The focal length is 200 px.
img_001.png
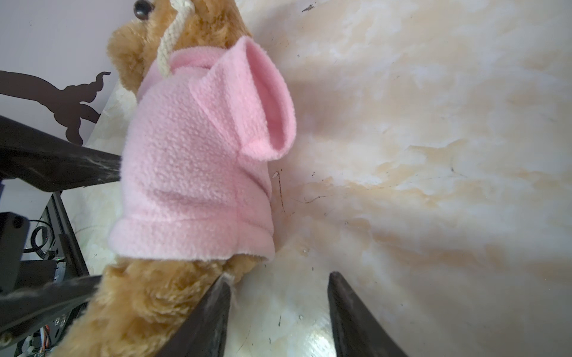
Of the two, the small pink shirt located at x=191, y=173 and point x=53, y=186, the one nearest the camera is the small pink shirt located at x=191, y=173.
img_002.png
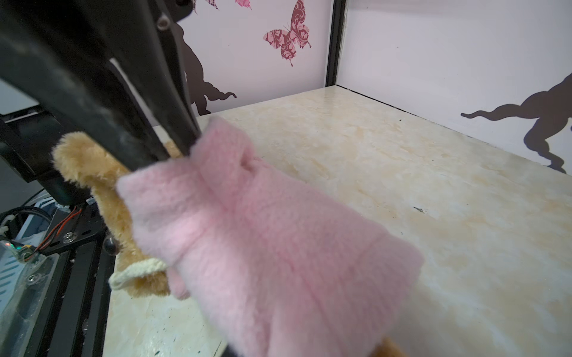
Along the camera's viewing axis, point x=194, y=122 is 8.8 cm out.
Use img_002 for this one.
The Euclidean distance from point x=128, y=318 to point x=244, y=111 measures 51.7 cm.
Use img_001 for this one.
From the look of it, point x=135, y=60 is 15.0 cm from the camera.
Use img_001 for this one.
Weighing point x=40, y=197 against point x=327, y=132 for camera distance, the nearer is point x=327, y=132.
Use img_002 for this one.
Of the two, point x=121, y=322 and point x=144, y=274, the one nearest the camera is point x=144, y=274.
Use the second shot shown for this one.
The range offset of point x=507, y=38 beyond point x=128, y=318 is 19.7 cm.
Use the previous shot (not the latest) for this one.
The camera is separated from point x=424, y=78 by 13.9 cm.
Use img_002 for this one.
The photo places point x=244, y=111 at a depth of 61.8 cm.
